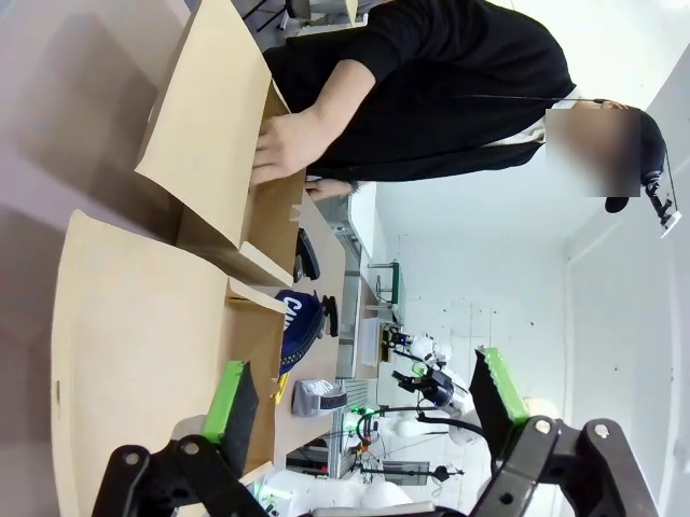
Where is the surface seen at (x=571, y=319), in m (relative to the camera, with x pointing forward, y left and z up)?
(3.183, -2.104, -0.512)

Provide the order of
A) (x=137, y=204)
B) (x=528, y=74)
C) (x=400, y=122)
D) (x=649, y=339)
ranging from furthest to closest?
1. (x=649, y=339)
2. (x=400, y=122)
3. (x=528, y=74)
4. (x=137, y=204)

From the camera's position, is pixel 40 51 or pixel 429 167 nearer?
pixel 40 51

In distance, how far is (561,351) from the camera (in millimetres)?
3136

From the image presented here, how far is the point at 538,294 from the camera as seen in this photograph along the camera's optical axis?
3.38m

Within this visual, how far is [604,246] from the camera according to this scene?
8.926 feet

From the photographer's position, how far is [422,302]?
142.36 inches

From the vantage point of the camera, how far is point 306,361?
0.91m

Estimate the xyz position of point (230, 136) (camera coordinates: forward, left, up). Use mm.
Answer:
(362, 113, 127)

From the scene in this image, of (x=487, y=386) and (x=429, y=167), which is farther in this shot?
(x=429, y=167)

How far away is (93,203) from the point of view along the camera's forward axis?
0.978 feet

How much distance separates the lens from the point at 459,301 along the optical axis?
353.7cm

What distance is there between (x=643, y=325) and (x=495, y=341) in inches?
57.77

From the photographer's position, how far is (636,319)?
2105 millimetres

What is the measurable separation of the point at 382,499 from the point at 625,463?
0.94m

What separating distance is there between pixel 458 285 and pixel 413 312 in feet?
1.65

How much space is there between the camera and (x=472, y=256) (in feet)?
12.01

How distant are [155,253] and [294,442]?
0.69 metres

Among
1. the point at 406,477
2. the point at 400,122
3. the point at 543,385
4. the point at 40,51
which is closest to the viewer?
the point at 40,51

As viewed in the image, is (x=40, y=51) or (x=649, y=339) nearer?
(x=40, y=51)

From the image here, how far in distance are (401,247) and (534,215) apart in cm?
133.4

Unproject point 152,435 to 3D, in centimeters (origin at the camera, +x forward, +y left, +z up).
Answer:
(25.7, 14.8, -13.3)

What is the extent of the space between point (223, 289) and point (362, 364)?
6.182 ft
